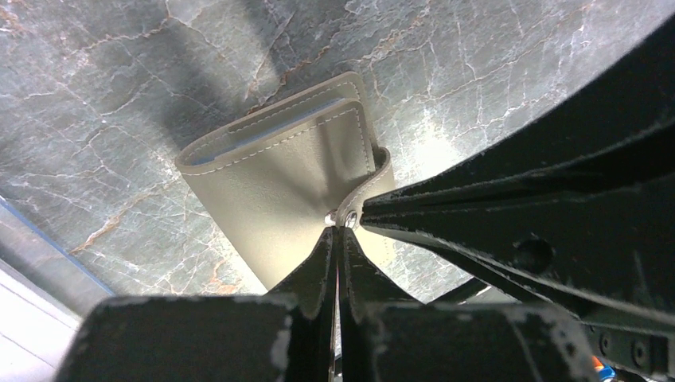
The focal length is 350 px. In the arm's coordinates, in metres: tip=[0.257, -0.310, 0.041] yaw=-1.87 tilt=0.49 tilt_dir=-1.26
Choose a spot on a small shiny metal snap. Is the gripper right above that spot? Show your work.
Small shiny metal snap: pixel (353, 216)
Spot straight below the gripper: (328, 219)
Error right in the picture ≈ 0.010 m
Error up in the picture ≈ 0.002 m
Picture right, in the arm's axes = (cos(yaw), sin(yaw)) = (cos(-1.87), sin(-1.87)) = (-0.295, -0.956)
Picture up, in the arm's axes = (-sin(yaw), cos(yaw)) = (0.956, -0.295)
Move = error right × picture right + error up × picture up = 0.010 × (-0.295, -0.956) + 0.002 × (0.956, -0.295) = (-0.001, -0.010) m
New position = tip + move = (0.257, -0.310) + (-0.001, -0.010) = (0.256, -0.320) m
Distance to move = √((-0.001)² + (-0.010)²) = 0.010 m
Lined up (within 0.02 m)? 0.010 < 0.02, so yes
